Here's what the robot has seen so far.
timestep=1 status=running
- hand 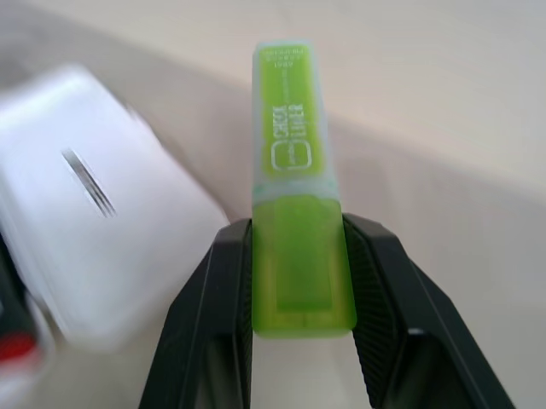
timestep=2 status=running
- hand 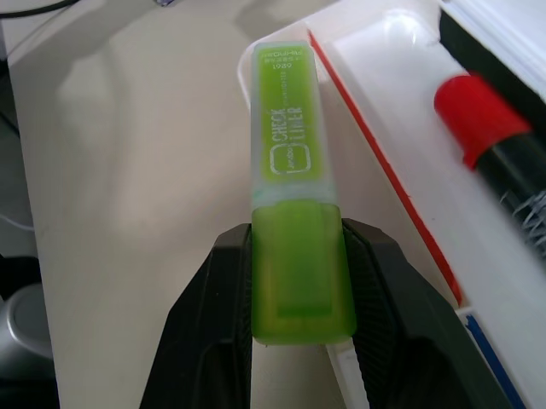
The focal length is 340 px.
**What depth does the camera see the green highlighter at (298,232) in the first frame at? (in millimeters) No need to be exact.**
~85 millimetres

